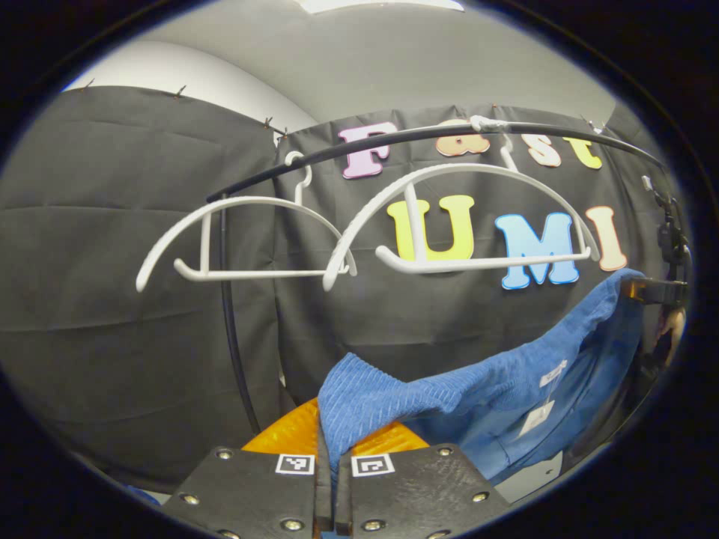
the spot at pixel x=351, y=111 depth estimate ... 2262 mm.
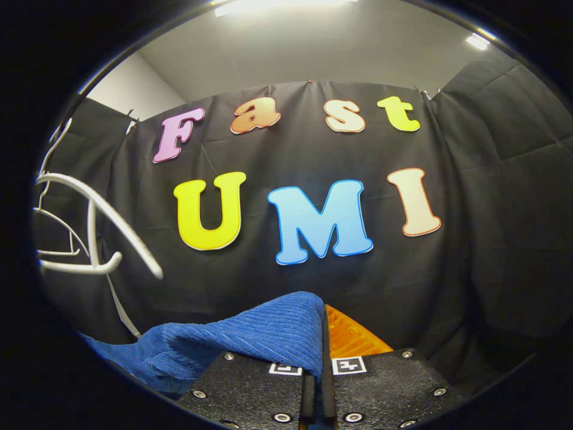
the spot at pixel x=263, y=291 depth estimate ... 622 mm.
